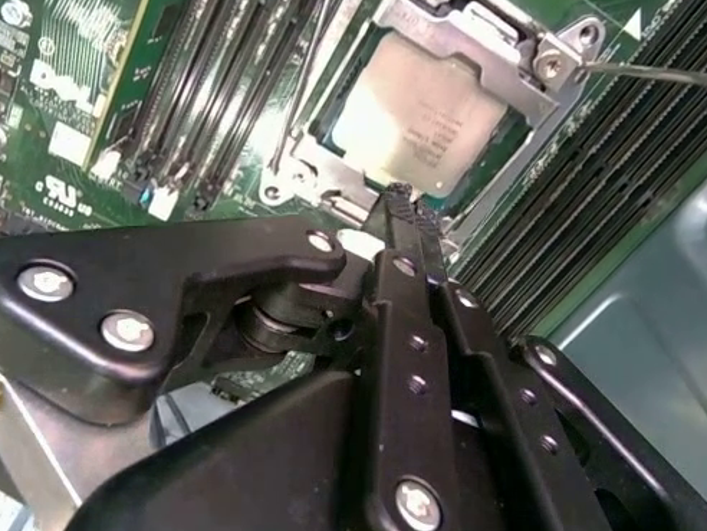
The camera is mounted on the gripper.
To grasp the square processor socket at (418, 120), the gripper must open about 4 centimeters.
